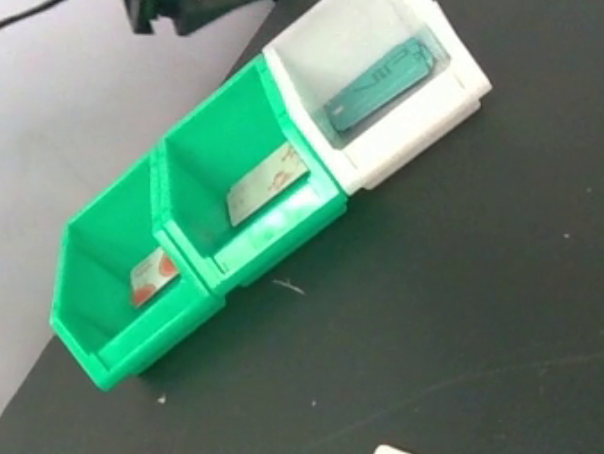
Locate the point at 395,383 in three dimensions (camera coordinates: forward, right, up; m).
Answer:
(0.387, 0.053, -0.088)

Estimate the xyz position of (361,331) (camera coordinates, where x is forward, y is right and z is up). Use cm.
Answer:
(43.1, 3.8, -6.5)

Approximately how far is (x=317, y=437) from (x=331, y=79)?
0.334m

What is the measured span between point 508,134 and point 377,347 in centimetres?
16.7

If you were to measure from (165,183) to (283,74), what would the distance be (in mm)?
123

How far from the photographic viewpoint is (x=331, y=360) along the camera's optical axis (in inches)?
17.08

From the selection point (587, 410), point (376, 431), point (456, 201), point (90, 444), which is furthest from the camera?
point (90, 444)

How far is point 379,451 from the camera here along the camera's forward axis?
1.174ft

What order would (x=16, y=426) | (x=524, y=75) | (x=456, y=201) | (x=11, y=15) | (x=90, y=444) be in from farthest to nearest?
1. (x=11, y=15)
2. (x=16, y=426)
3. (x=90, y=444)
4. (x=524, y=75)
5. (x=456, y=201)

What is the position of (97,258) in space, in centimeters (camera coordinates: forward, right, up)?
(64.5, -18.2, -2.9)

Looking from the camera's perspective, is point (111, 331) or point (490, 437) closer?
point (490, 437)

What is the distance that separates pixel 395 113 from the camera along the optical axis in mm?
479

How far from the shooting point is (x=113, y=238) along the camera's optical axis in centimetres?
65.8

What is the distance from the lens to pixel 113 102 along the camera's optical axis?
839 mm

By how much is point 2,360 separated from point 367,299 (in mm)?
478

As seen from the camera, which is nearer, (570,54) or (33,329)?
(570,54)

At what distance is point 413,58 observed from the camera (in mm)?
583

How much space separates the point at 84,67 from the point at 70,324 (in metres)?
0.376

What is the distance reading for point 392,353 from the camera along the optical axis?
1.323 ft

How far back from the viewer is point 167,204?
52.9 centimetres

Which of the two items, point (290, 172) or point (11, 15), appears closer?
point (290, 172)

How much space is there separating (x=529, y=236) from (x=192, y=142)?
13.10 inches

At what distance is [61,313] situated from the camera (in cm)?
54.6
